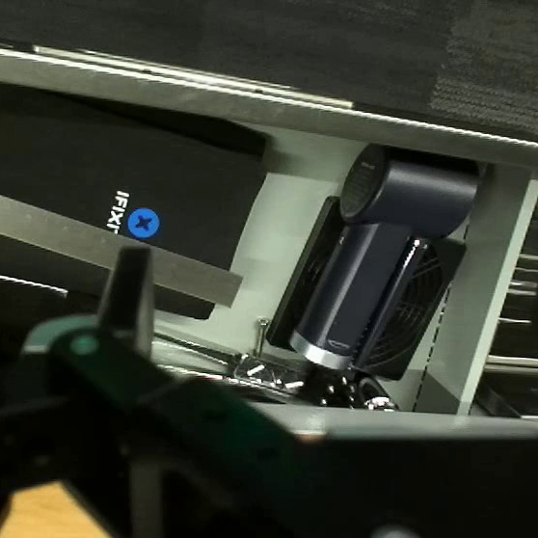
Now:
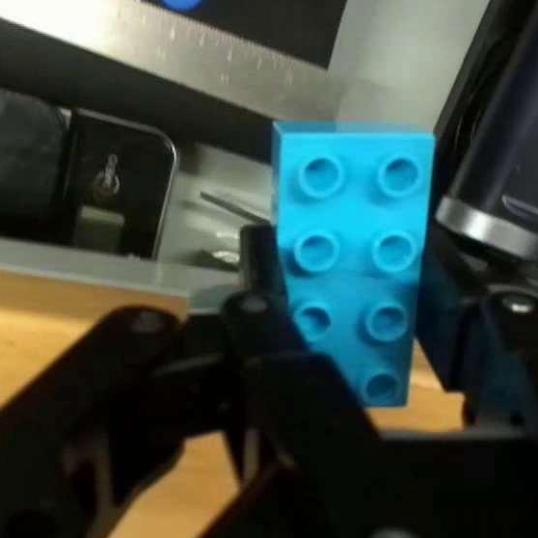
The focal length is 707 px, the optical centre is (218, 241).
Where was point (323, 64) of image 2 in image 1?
[227, 267]
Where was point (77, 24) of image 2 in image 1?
[74, 243]
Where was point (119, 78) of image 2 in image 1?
[98, 272]
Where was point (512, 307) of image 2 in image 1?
on the gripper
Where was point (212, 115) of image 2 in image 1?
[157, 292]
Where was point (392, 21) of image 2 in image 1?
[265, 224]
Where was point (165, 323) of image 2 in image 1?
on the gripper
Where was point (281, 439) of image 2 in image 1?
on the gripper
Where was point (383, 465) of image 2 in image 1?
on the gripper
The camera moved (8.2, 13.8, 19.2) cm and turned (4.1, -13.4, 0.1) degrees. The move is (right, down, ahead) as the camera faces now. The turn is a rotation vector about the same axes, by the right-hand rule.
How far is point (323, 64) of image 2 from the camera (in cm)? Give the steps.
Match in image 1: (227, 267)
Lens distortion: small
With the camera's turn undone = (227, 267) rotated by (-4.1, 13.4, -0.1) degrees = (397, 320)
Shift in y = 320 − 64 = 256 px
Pixels from centre = 320 − 241 = 79 px
Depth = (focal length × move down − pixels from centre × move ahead) ÷ shift = (707 × 13.8 − 79 × 19.2) ÷ 256 = (9756.6 − 1516.8) ÷ 256 = 8239.8 ÷ 256 = 32.2 cm
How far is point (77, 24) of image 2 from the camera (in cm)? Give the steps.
Match in image 1: (74, 243)
Lens distortion: small
With the camera's turn undone = (74, 243) rotated by (-4.1, 13.4, -0.1) degrees = (241, 293)
Shift in y = 293 − 24 = 269 px
Pixels from centre = 293 − 241 = 52 px
Depth = (focal length × move down − pixels from centre × move ahead) ÷ shift = (707 × 13.8 − 52 × 19.2) ÷ 269 = (9756.6 − 998.4) ÷ 269 = 8758.2 ÷ 269 = 32.6 cm
